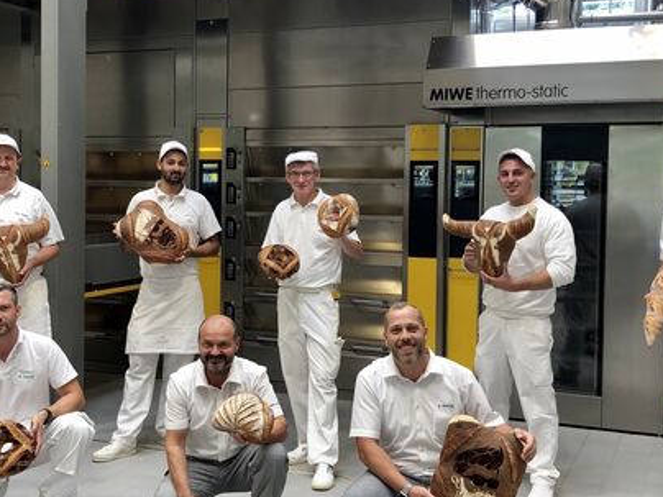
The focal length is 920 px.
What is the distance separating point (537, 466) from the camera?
14.8 ft

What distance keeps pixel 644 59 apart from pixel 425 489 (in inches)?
129

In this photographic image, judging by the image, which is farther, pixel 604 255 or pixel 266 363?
pixel 266 363

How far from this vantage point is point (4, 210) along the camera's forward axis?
4.76m

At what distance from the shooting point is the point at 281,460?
3.57 m

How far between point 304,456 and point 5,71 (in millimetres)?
4677

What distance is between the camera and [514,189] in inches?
182

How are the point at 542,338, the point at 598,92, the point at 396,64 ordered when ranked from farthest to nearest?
the point at 396,64 > the point at 598,92 > the point at 542,338

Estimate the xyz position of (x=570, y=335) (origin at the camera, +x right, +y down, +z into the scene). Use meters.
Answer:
(1.52, 0.55, 6.01)

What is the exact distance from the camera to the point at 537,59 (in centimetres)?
561

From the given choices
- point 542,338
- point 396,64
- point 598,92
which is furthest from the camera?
point 396,64

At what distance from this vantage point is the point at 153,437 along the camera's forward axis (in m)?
5.39

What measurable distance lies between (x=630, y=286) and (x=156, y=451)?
3.04 metres

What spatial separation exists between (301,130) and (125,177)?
1.69 metres

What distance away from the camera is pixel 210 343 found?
3541mm

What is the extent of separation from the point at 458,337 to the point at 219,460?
2854mm

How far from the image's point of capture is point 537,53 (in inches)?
222

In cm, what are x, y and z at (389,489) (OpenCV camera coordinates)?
(21, 88, 339)

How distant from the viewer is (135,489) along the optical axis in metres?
4.43

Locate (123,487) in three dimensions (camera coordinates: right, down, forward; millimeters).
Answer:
(-1013, 1169, 4449)

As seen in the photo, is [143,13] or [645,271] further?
[143,13]

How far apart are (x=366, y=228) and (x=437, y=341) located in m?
1.07

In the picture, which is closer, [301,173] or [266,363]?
[301,173]
